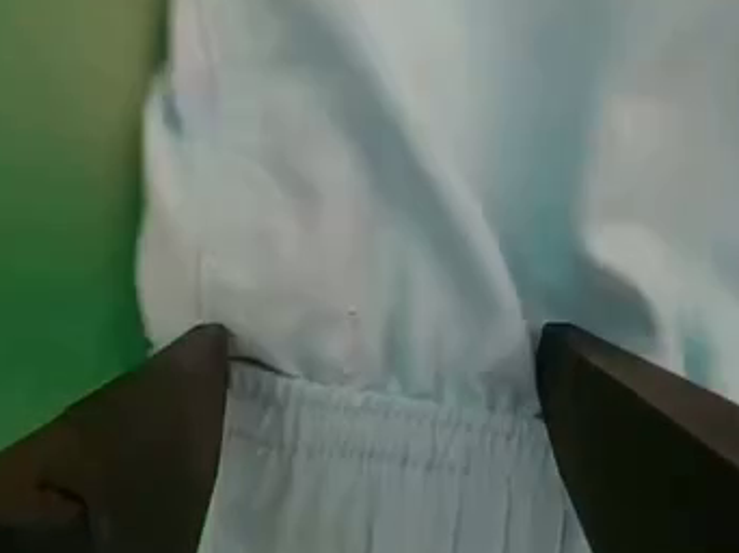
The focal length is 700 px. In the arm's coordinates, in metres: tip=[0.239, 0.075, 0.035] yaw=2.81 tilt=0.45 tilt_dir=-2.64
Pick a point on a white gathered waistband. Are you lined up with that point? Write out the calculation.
White gathered waistband: pixel (370, 500)
Where the gripper would land: (392, 363)
Offset right in the image ≈ -0.003 m
Offset up in the image ≈ -0.021 m
Image right, in the arm's axes = (cos(yaw), sin(yaw)) = (cos(2.81), sin(2.81)) = (-0.946, 0.326)
Image up, in the arm's axes = (-sin(yaw), cos(yaw)) = (-0.326, -0.946)
Move = offset right * image right + offset up * image up = -0.003 * (-0.946, 0.326) + (-0.021) * (-0.326, -0.946) = (0.010, 0.019) m
Goal = tip + move = (0.239, 0.075) + (0.010, 0.019) = (0.249, 0.094) m
Distance to move = sqrt(0.010^2 + 0.019^2) = 0.021 m
Lined up (within 0.02 m)? 0.021 >= 0.02, so no
